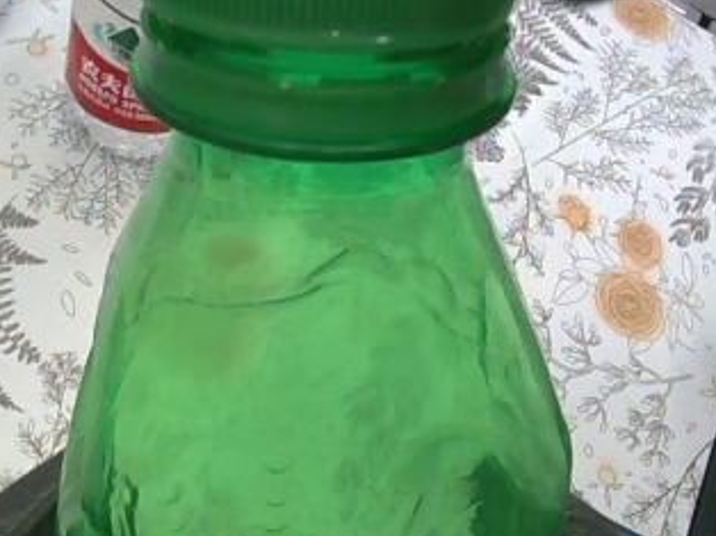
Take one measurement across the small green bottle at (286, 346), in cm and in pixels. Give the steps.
Physical size: about 4.4 cm
Edge pixels: (94, 346), (537, 346)
Apparent size = 537 - 94 = 443 px
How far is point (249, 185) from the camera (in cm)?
7.3
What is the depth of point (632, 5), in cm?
55.8
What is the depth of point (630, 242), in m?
0.473
